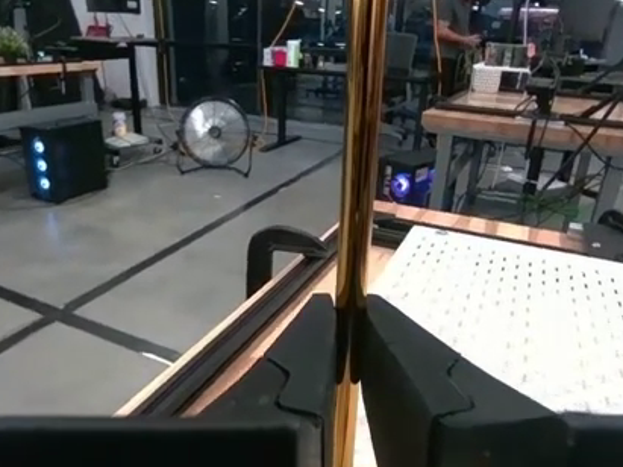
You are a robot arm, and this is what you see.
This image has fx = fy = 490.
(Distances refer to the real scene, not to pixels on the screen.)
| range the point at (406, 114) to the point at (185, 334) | 145.0 in |
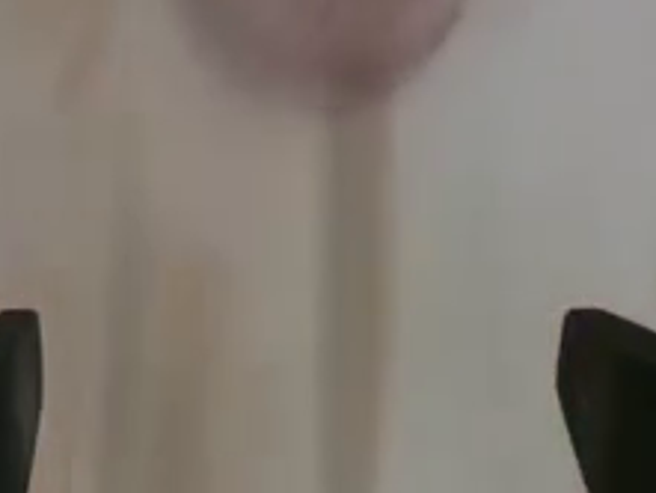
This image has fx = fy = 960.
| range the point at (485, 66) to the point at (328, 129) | 1.6 in |
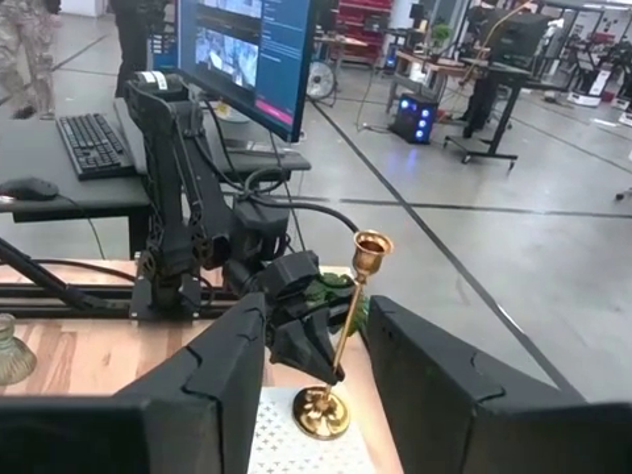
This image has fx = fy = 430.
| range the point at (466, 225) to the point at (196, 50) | 107.8 in |
